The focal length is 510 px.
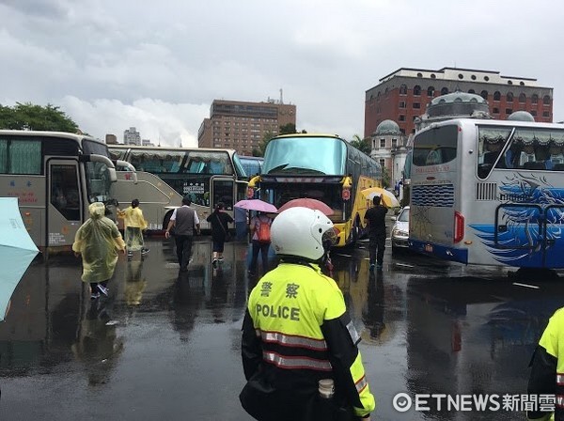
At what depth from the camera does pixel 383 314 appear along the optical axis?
27.5 ft

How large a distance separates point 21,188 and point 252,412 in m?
13.5

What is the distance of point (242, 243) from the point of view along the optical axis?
19578 mm

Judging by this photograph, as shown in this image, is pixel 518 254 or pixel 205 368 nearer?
pixel 205 368

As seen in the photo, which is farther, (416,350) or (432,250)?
(432,250)

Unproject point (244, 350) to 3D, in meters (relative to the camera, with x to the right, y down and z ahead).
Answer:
(-0.20, 0.75, 2.72)

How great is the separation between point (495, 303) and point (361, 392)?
25.7 ft

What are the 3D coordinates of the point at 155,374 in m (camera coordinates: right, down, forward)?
(-1.36, 1.77, 5.47)

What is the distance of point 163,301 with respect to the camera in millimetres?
9016

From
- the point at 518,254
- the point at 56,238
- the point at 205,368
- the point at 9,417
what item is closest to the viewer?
the point at 9,417

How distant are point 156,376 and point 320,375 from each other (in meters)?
3.44

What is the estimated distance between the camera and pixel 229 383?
5215 millimetres

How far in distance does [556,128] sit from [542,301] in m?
4.10

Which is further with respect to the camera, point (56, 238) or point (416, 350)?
point (56, 238)

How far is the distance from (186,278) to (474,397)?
7.47 m

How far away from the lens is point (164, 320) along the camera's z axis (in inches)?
304

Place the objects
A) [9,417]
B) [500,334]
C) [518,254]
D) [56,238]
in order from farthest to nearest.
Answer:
[56,238] → [518,254] → [500,334] → [9,417]

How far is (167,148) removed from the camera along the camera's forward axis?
21.8 meters

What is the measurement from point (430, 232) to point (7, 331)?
9.08 m

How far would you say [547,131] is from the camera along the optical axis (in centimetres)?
1127

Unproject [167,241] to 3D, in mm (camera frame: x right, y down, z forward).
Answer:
(-4315, 1190, 19156)

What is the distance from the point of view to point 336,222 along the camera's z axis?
48.4 feet

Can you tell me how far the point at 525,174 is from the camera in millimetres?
10984
